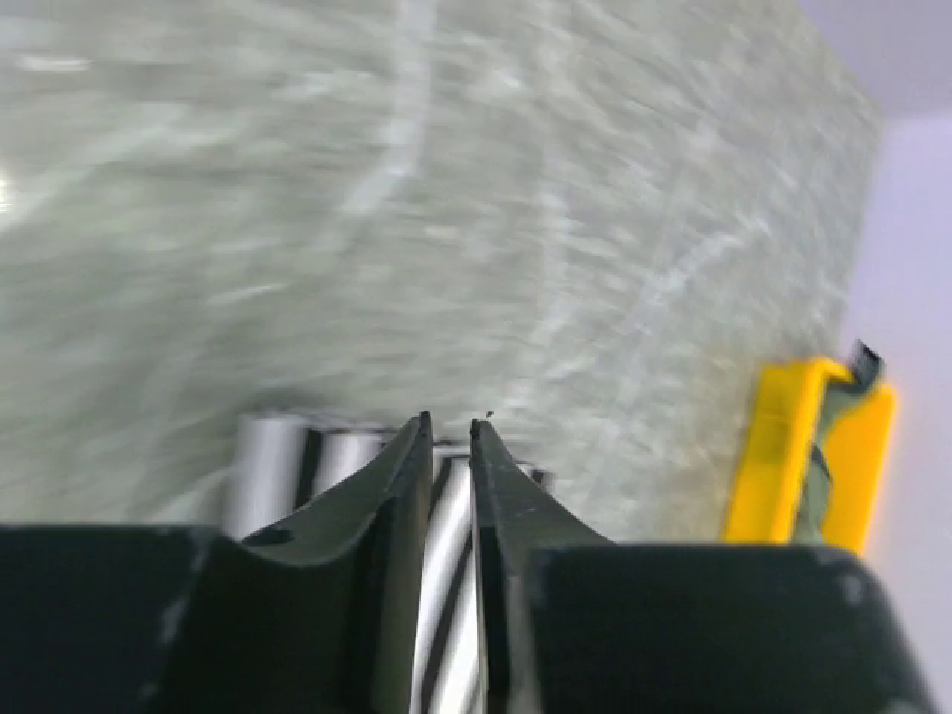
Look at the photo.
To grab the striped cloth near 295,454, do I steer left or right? Easy: left.
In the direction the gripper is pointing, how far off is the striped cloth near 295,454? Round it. Approximately 2 inches.
